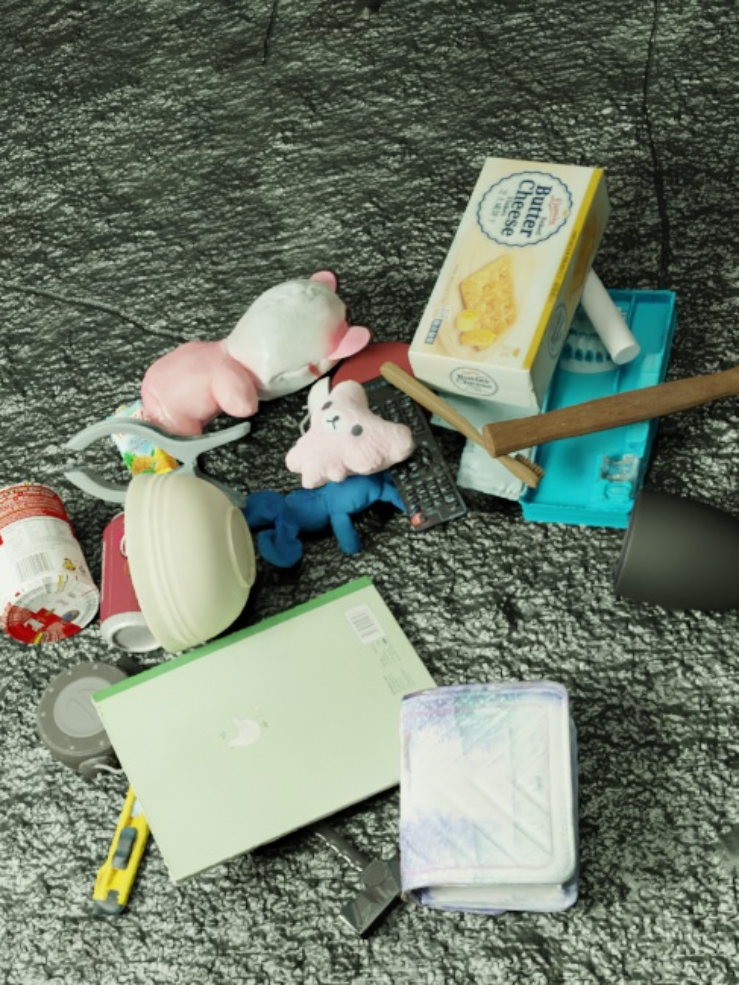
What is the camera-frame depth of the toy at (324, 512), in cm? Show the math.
Edge pixels: (249, 528), (403, 503)
Real span parallel to the image plane: about 13.2 cm
Span in pixels = sqrt((403 - 249)^2 + (528 - 503)^2) = 156 px
Focal length: about 1390 px
Depth = focal length * real span / span in pixels = 1390 * 13.2 / 156 = 117.6 cm
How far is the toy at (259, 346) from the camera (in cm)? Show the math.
Edge pixels: (146, 421), (342, 302)
Real span parallel to the image plane: about 20.7 cm
Span in pixels = sqrt((342 - 146)^2 + (421 - 302)^2) = 229 px
Depth = focal length * real span / span in pixels = 1390 * 20.7 / 229 = 125.6 cm
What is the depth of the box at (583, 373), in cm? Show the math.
Edge pixels: (615, 289), (615, 529)
Real span parallel to the image plane: about 20.2 cm
Span in pixels = 529 - 289 = 240 px
Depth = focal length * real span / span in pixels = 1390 * 20.2 / 240 = 117.0 cm
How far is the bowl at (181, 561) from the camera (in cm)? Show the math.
Edge pixels: (180, 469), (180, 653)
Real span parallel to the image plane: about 15.0 cm
Span in pixels = 653 - 469 = 184 px
Depth = focal length * real span / span in pixels = 1390 * 15.0 / 184 = 113.3 cm
